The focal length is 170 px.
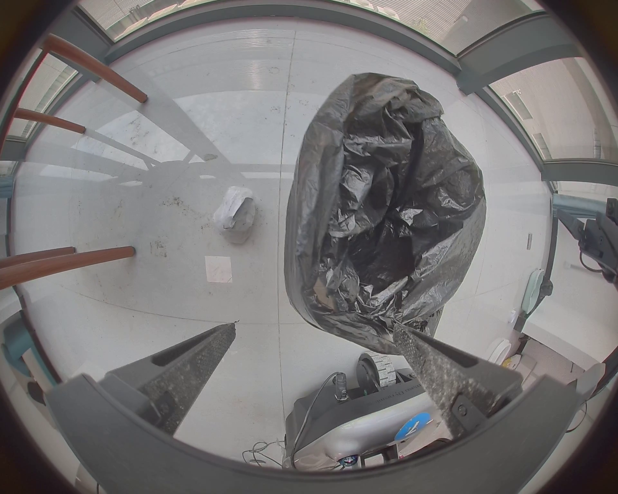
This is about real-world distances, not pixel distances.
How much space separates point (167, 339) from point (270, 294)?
35.9 cm

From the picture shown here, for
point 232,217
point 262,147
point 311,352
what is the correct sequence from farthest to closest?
point 311,352 > point 262,147 > point 232,217

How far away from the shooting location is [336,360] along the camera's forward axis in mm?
450

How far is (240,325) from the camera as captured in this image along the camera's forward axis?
1.266ft

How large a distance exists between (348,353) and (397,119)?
552mm

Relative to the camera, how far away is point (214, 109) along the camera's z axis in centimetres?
28.5

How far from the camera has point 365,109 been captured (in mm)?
90

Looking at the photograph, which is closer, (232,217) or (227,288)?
(232,217)

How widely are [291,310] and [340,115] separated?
39.8 cm

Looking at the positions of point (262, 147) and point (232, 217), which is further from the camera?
point (262, 147)

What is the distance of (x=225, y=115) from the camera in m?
0.293

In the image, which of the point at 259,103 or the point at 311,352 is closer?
the point at 259,103

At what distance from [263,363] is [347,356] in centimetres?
25.4

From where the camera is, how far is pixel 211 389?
1.345 feet

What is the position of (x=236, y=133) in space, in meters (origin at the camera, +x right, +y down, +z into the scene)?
(-0.158, -0.250, 0.307)

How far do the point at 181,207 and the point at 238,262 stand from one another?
18.5 centimetres

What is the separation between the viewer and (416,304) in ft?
0.492

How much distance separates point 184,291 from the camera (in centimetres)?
35.0

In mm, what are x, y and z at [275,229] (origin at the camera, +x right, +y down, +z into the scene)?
(-72, -39, 361)

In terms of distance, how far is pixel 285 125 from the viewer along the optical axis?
320mm

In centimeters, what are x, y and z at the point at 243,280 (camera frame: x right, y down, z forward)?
(-15.0, 7.6, 36.9)

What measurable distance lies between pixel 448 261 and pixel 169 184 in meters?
0.513

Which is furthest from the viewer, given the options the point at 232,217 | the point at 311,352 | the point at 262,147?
the point at 311,352
